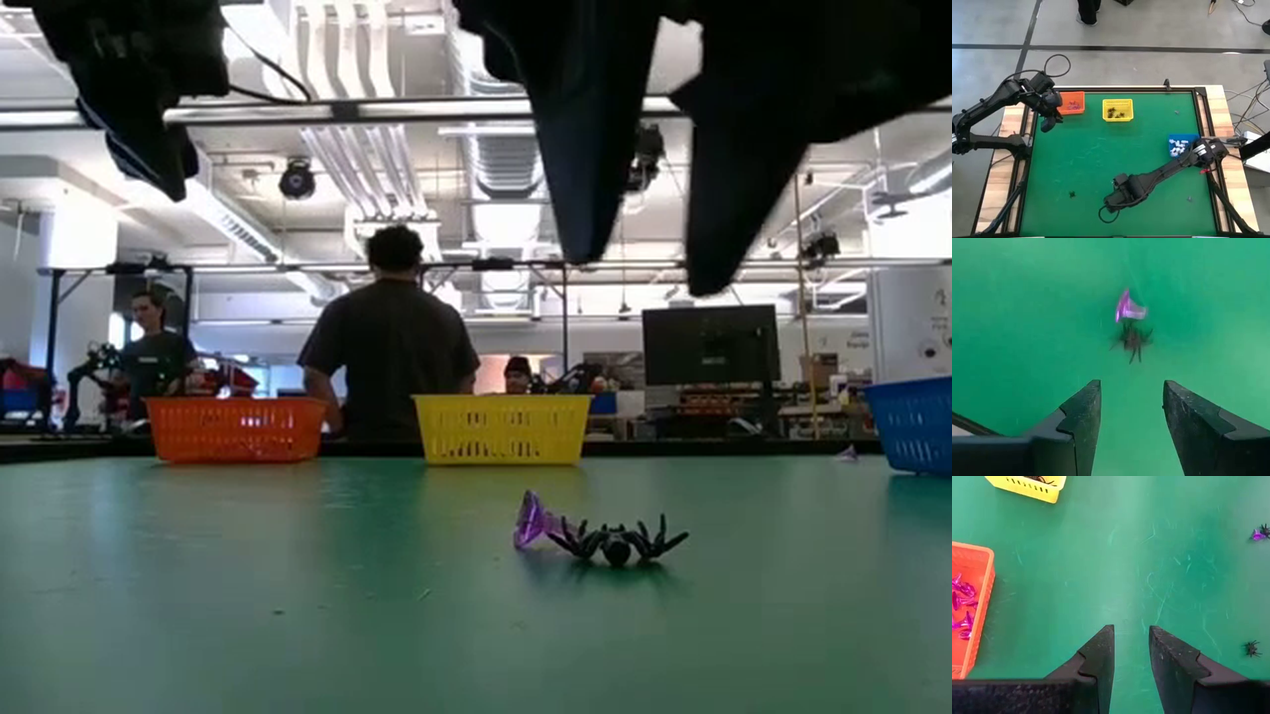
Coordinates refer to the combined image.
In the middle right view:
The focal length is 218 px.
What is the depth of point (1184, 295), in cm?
15.0
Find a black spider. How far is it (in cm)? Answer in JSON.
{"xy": [1133, 338], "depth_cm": 16.5}
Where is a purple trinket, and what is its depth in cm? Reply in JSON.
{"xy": [1128, 307], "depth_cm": 15.7}
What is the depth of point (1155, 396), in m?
0.179
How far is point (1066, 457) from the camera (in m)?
0.053
